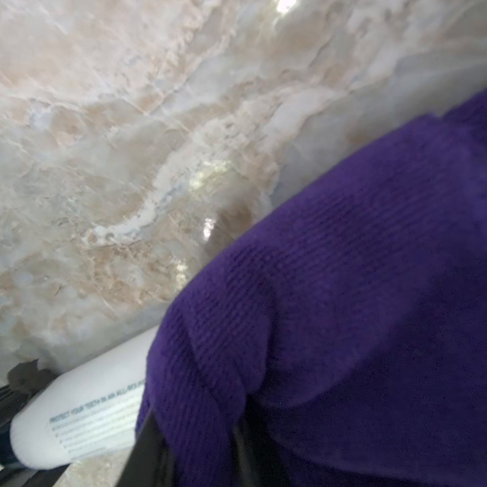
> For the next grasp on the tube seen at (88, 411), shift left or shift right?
left
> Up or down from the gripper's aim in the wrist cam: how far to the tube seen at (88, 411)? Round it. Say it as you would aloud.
down: three centimetres
